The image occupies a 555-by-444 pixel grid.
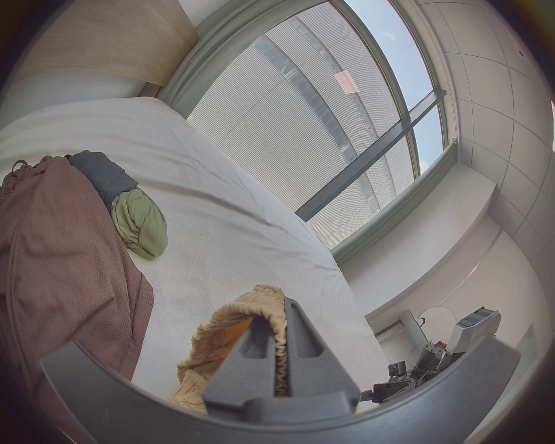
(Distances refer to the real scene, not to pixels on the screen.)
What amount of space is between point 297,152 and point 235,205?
0.91m

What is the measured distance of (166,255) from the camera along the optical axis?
0.23 metres

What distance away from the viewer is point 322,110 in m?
1.03

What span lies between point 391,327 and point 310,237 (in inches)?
77.62

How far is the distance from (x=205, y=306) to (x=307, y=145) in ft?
4.35

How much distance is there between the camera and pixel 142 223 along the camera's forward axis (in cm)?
19.5

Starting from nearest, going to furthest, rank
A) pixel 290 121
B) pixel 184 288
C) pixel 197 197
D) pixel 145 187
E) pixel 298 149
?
pixel 184 288 < pixel 145 187 < pixel 197 197 < pixel 290 121 < pixel 298 149

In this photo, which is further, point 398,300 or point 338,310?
point 398,300

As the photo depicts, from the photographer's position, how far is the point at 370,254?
1.85 m

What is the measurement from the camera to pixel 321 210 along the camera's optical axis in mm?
1520

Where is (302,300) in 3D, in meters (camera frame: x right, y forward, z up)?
(0.089, 0.481, -0.271)

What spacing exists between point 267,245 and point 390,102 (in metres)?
1.83

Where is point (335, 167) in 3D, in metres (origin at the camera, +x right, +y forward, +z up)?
(0.585, 1.391, 0.548)

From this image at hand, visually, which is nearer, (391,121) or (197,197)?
(197,197)

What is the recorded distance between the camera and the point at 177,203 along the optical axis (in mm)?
333

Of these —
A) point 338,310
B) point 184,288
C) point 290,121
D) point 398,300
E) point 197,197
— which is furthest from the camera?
point 398,300

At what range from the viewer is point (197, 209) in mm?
380

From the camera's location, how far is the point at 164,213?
282 mm

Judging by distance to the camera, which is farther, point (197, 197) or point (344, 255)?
point (344, 255)

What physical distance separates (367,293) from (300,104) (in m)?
2.19

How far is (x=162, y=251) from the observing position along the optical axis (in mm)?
222

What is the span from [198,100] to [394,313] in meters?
3.19

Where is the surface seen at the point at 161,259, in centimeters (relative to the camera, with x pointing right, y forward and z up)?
(-20.4, 22.0, -6.6)
